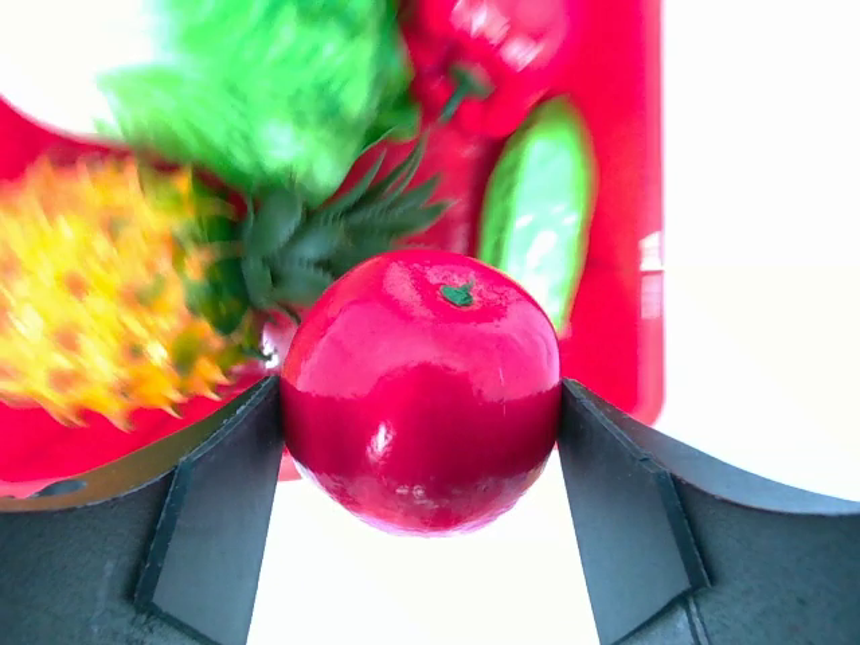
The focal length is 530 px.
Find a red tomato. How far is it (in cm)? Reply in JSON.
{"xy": [422, 395], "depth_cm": 11.3}
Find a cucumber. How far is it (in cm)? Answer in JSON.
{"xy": [539, 198], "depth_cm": 23.4}
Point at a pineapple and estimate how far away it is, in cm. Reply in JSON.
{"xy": [139, 282], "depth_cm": 18.2}
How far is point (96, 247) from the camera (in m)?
0.180
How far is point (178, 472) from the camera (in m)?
0.074
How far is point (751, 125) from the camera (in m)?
0.285
